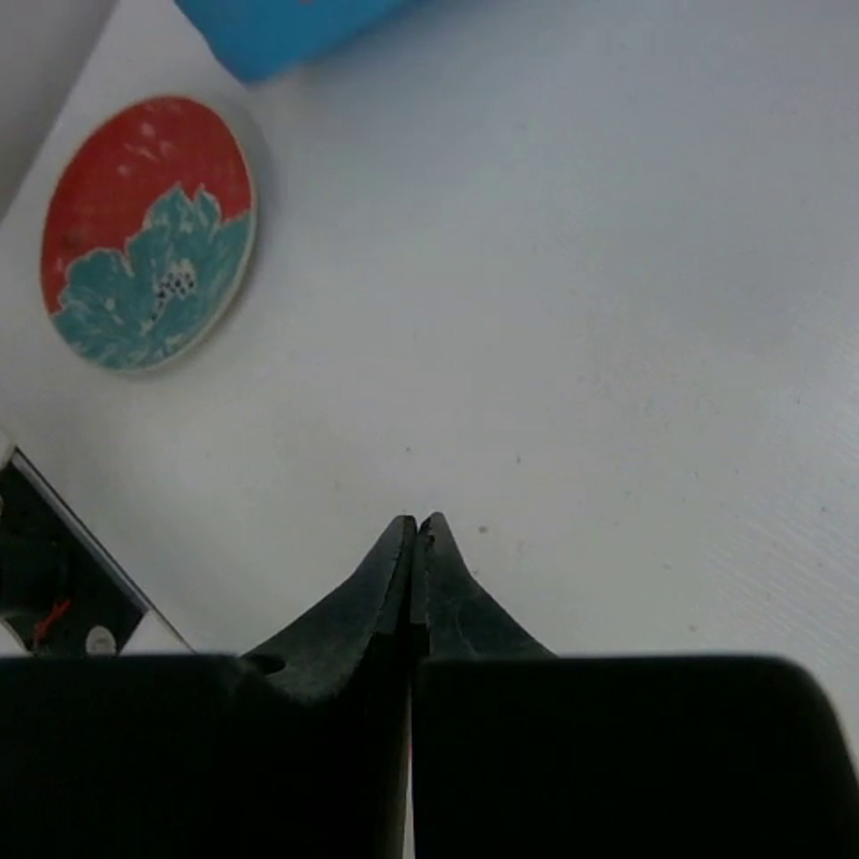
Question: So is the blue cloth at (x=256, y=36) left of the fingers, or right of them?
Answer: left

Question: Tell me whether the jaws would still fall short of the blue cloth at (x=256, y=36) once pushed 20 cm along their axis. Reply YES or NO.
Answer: YES

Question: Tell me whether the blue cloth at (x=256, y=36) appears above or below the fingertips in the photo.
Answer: above

